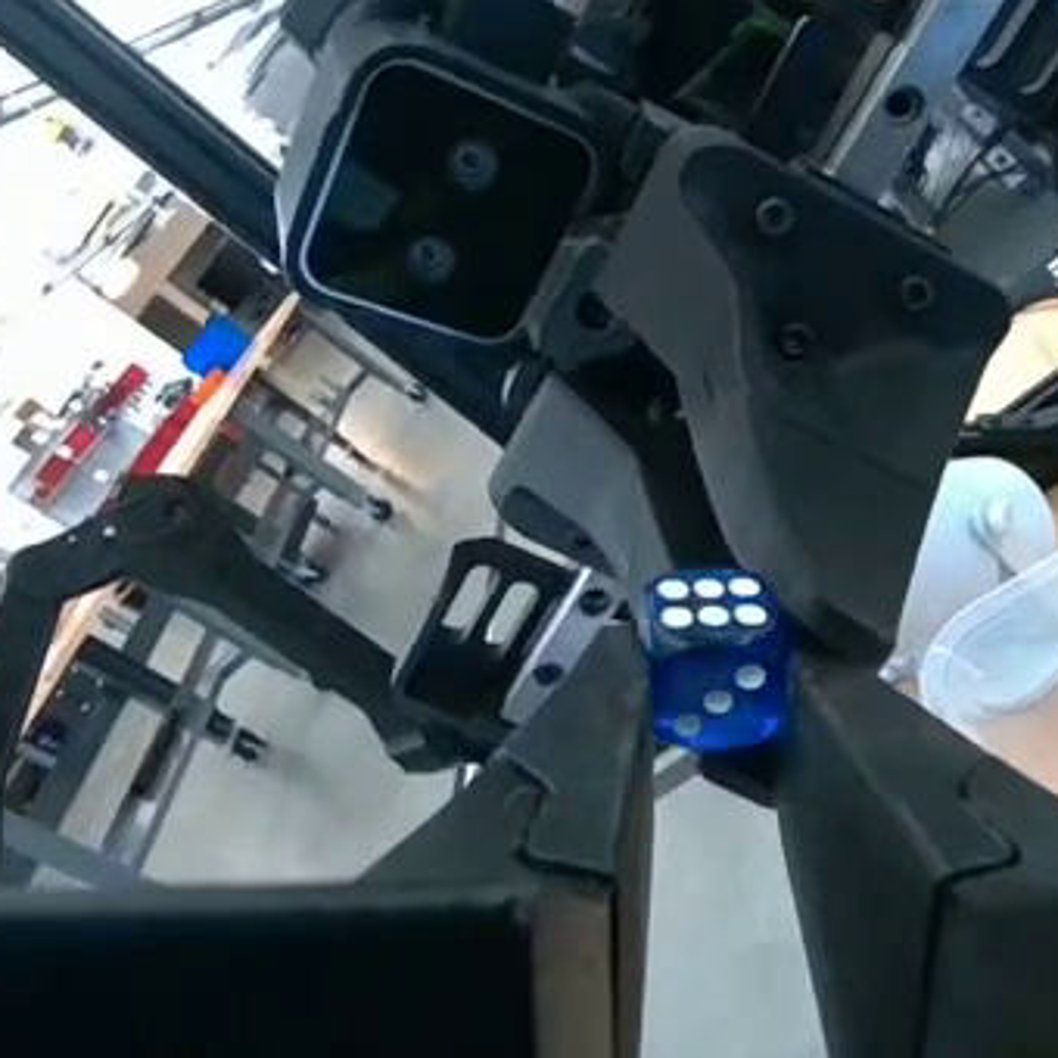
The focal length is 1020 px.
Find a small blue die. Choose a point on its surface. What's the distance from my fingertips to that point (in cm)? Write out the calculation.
Where the fingertips would meet: pixel (724, 674), depth ≈ 10.9 cm
Small blue die: pixel (720, 670), depth ≈ 10.4 cm
Ahead = object depth - fingertip depth = 10.4 - 10.9 = -0.5 cm
Right of the fingertips ≈ -0.1 cm
Down from the fingertips ≈ -0.1 cm
Straight-line distance = √(ahead² + right² + down²) = √((-0.5)² + (-0.1)² + (-0.1)²) = 0.5 cm
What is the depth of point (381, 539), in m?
4.412
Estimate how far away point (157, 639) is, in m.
3.858
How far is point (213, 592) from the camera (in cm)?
68.7
